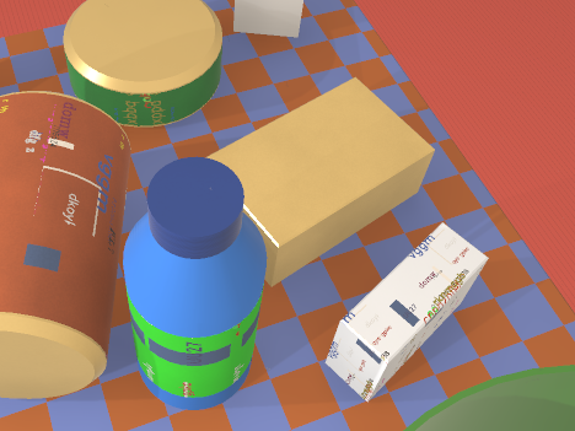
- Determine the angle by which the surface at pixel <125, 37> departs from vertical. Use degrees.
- 90°.
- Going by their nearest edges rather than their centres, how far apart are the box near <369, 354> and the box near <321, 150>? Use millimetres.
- 33 mm.
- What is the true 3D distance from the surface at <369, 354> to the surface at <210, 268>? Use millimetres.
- 90 mm.
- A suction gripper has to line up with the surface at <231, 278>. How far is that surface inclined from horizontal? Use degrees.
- 64°.
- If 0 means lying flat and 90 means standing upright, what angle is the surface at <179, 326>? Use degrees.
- 89°.
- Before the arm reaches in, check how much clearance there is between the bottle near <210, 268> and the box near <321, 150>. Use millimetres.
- 22 mm.
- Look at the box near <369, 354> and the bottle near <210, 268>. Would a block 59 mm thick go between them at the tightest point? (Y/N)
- N.
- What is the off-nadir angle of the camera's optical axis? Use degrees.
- 34°.
